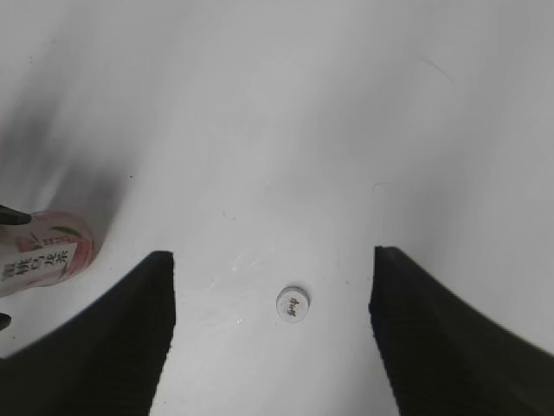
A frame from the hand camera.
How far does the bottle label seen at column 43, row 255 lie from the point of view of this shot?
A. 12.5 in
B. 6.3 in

A

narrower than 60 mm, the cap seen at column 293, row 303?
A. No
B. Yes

B

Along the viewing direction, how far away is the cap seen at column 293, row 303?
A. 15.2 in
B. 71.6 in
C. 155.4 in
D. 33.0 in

A

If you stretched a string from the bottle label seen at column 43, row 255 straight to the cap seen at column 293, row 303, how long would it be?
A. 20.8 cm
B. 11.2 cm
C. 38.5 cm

A

